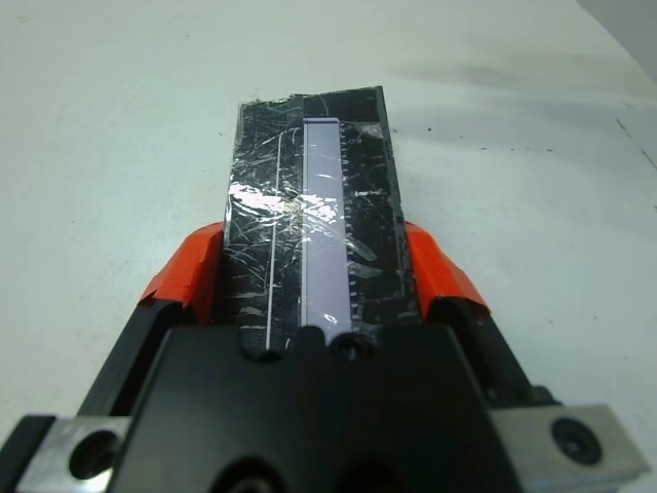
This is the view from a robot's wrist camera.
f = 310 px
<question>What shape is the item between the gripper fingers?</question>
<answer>It is a flat rectangle.</answer>
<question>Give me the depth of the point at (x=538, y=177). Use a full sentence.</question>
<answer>In this image, the depth of the point at (x=538, y=177) is roughly 6.8 inches.</answer>
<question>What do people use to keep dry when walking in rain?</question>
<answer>An umbrella or raincoat</answer>
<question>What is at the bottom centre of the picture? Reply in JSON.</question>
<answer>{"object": "robot gripper"}</answer>
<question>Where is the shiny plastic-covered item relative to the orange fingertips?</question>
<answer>It is between the two orange fingertips.</answer>
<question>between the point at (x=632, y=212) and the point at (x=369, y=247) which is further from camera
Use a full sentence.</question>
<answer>Depth comparison of the point at (x=632, y=212) and the point at (x=369, y=247): the farther is the point at (x=632, y=212).</answer>
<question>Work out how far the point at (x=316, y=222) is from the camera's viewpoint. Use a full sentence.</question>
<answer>The camera sees the point at (x=316, y=222) at a depth of 4.4 inches.</answer>
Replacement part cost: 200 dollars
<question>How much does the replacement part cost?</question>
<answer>The replacement part costs 200 dollars.</answer>
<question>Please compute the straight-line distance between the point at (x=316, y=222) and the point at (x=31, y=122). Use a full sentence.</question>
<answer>Between the point at (x=316, y=222) and the point at (x=31, y=122), the distance is 9.4 inches.</answer>
